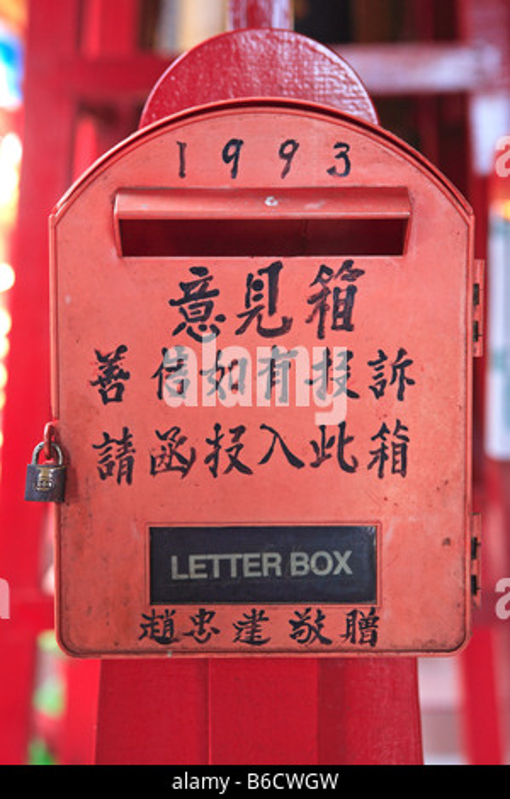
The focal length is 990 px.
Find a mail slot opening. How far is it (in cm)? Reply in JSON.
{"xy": [262, 238], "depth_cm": 61.4}
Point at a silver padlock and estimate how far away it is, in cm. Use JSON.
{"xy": [46, 476], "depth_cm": 57.7}
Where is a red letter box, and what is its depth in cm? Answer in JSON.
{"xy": [266, 391], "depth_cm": 58.5}
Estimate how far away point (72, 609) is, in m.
0.594
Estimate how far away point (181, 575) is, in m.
0.591
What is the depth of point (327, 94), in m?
0.633
